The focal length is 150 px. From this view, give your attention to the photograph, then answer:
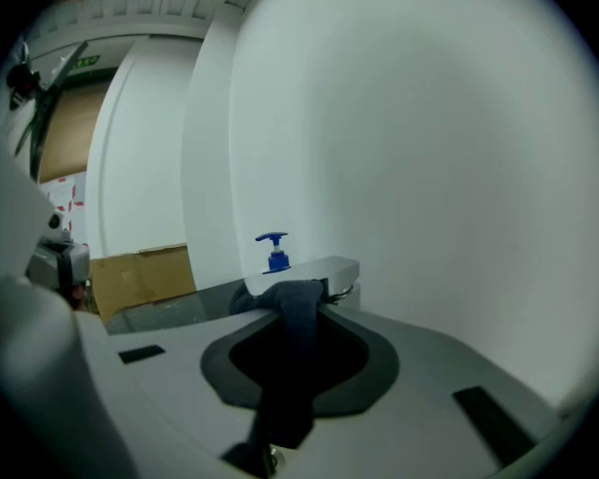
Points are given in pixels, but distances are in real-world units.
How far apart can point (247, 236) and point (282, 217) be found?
0.241 m

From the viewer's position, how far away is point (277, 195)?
323 mm

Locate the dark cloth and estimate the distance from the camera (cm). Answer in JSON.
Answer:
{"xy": [296, 328], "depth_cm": 8.8}

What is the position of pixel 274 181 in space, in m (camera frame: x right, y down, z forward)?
(-0.058, -0.131, 0.323)

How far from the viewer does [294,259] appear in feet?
1.034

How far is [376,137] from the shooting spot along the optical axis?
0.455ft

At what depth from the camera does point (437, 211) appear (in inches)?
4.33

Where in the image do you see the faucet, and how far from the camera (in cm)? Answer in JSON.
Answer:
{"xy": [334, 273], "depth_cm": 12.3}

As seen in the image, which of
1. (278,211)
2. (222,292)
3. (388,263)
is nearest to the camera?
(388,263)

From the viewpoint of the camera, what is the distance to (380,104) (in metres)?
0.121

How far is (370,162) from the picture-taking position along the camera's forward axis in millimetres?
153

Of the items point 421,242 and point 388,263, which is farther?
point 388,263

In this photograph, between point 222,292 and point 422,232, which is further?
point 222,292

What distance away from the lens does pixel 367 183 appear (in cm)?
16.3

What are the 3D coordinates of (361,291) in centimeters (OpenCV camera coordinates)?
(8.7, 7.3, 19.7)

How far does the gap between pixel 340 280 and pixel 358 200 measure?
0.106 metres

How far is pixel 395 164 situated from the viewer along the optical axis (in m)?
0.132

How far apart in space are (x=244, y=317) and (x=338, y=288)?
0.081 metres

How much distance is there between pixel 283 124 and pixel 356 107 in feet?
0.579
